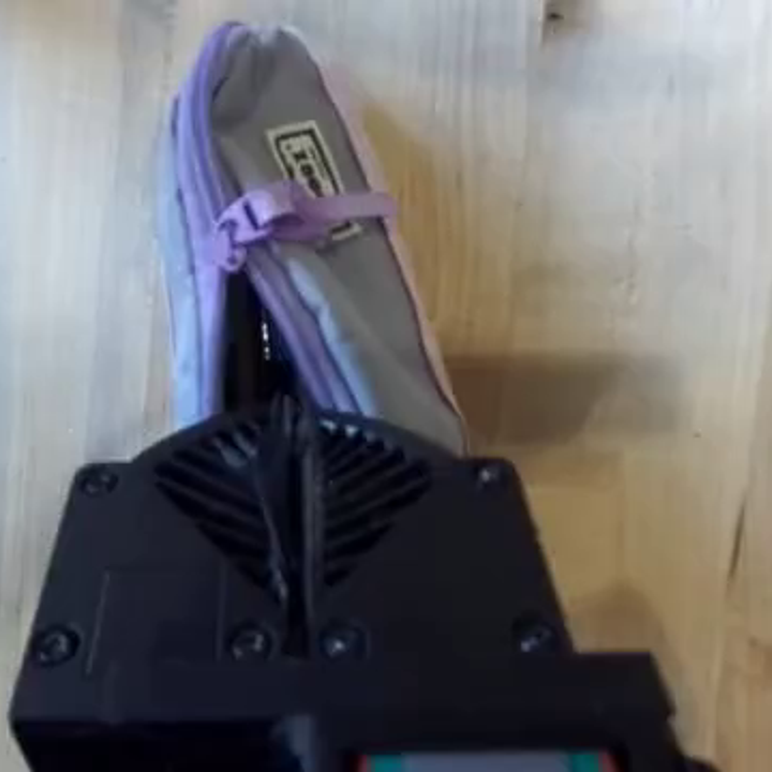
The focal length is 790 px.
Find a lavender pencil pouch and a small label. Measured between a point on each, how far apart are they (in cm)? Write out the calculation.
Lavender pencil pouch: at (277, 211), depth: about 21.6 cm
Small label: at (303, 153), depth: about 24.6 cm
Offset across the image: about 2.6 cm
Depth offset = 24.6 - 21.6 = 3.0 cm
Total distance = sqrt(offset across the image^2 + depth offset^2) = sqrt(2.6^2 + 3.0^2) = 4.0 cm
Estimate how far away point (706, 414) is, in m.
0.291
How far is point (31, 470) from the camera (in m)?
0.321
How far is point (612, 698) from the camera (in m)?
0.098
